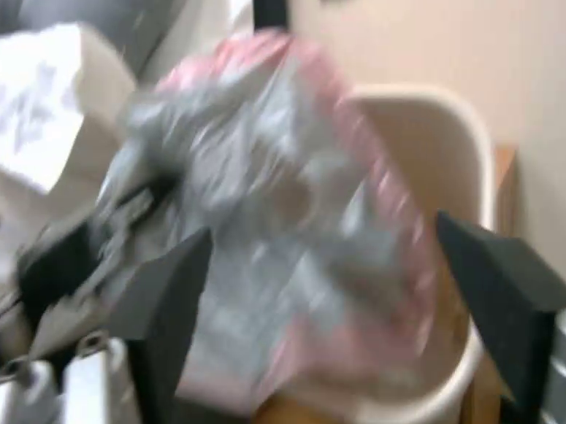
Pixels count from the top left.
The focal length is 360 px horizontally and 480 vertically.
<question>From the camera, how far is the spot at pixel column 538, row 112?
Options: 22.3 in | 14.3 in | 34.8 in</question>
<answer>22.3 in</answer>
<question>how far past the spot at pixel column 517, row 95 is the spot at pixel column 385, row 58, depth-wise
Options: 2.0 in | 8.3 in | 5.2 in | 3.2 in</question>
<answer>5.2 in</answer>
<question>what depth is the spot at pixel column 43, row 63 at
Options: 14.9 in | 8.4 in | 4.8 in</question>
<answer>14.9 in</answer>
